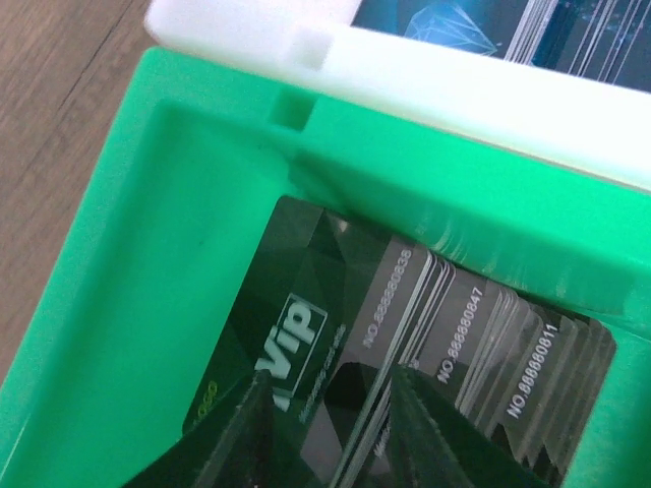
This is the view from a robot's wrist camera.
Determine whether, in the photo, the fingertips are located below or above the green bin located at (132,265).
below
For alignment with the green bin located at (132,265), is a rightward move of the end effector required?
no
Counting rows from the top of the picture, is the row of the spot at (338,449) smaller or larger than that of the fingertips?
larger
